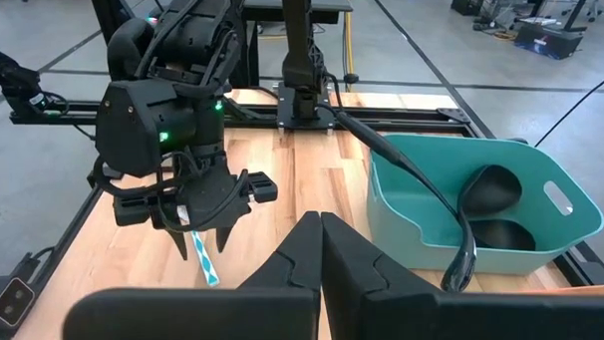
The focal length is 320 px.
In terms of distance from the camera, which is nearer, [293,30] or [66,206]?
[293,30]

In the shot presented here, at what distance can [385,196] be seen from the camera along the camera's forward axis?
0.569m

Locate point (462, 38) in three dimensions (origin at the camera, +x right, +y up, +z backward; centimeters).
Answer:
(200.7, 164.2, -405.4)

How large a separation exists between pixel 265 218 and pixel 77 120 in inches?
20.08

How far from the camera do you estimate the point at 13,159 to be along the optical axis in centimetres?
183.4

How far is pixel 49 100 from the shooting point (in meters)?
0.709

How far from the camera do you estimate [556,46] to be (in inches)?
140.90

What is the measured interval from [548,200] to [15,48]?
14.052 ft

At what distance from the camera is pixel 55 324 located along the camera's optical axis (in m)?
0.376

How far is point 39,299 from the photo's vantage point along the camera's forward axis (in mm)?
397

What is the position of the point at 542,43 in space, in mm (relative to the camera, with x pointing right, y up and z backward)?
(2718, 1430, -3686)

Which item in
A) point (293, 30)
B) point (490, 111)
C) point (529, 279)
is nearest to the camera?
point (529, 279)

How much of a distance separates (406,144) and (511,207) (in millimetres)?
203

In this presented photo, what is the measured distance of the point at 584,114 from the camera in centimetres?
268.2

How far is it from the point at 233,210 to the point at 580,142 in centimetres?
292.9

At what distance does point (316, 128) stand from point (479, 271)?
409 millimetres

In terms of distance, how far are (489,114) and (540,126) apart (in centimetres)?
36.3

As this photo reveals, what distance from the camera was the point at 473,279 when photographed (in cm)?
45.7

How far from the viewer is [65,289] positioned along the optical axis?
16.14 inches

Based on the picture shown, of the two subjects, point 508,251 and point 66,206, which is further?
point 66,206

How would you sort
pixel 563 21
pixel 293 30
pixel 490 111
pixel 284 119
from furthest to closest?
pixel 563 21, pixel 490 111, pixel 284 119, pixel 293 30

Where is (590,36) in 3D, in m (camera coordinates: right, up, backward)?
(3.706, 1.715, -4.221)

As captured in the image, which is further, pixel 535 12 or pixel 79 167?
pixel 535 12
